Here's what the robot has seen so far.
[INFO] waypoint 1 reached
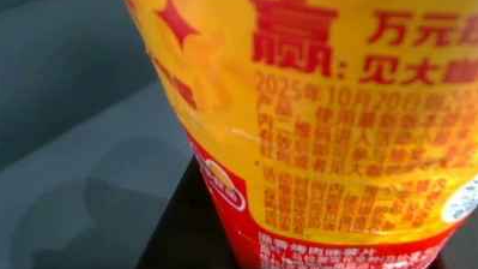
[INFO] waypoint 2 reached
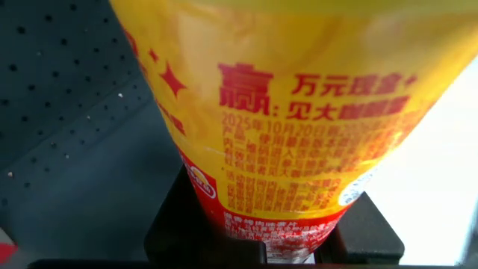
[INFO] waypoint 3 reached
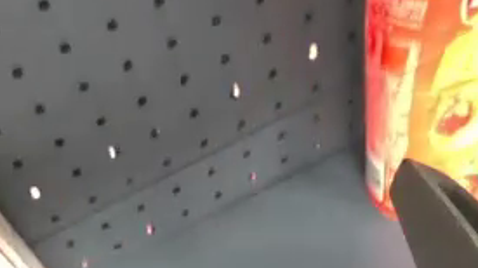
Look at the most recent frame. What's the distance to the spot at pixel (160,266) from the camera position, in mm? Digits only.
367

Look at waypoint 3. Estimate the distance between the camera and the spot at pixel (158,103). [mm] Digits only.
309

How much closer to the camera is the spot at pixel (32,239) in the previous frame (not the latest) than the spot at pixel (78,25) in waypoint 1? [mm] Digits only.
109

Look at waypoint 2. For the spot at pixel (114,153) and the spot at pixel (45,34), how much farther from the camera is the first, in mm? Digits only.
109

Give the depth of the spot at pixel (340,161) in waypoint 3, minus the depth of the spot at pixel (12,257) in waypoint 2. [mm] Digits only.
149

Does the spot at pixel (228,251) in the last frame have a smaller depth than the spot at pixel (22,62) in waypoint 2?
No.

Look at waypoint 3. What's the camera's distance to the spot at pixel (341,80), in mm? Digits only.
368

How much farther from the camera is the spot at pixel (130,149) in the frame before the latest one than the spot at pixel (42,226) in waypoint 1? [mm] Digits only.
72

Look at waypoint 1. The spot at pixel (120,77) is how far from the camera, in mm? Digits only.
348

